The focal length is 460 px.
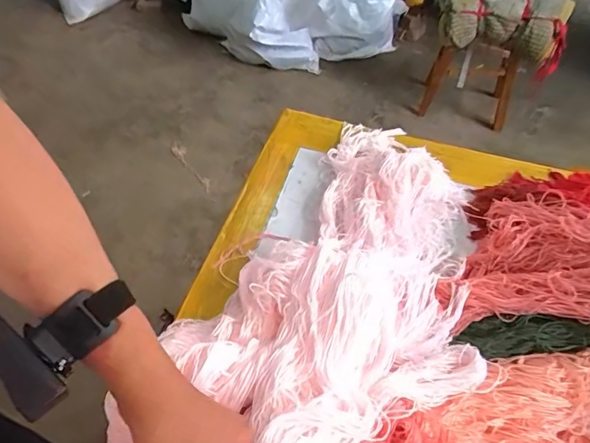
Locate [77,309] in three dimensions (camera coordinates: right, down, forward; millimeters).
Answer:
(-142, 58, 300)

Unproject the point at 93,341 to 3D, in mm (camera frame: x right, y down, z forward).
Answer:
(-134, 79, 305)

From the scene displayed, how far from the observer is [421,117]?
1848mm

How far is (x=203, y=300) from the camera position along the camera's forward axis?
48.6cm

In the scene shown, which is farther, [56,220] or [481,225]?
[481,225]

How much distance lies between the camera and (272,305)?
434 millimetres

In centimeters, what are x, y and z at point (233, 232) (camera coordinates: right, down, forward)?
(-7.3, 1.3, 55.4)

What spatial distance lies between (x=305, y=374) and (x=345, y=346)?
42 millimetres

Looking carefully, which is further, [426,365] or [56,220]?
[426,365]

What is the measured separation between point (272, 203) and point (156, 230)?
3.005 feet

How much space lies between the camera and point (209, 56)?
2.08 m

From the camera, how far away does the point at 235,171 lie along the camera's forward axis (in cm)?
161.6

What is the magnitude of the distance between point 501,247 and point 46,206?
44.3 cm

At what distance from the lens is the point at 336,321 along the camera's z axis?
407mm

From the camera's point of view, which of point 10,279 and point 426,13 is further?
point 426,13

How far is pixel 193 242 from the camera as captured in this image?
1.40 m

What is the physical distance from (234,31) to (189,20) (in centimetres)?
48.0

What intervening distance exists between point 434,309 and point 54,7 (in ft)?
8.86

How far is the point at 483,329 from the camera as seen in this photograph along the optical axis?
45.5cm

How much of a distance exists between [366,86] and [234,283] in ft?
5.14

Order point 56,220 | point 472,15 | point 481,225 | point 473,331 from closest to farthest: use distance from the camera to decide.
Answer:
point 56,220 → point 473,331 → point 481,225 → point 472,15

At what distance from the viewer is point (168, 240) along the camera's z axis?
4.527ft

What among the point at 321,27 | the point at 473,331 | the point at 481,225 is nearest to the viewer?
the point at 473,331
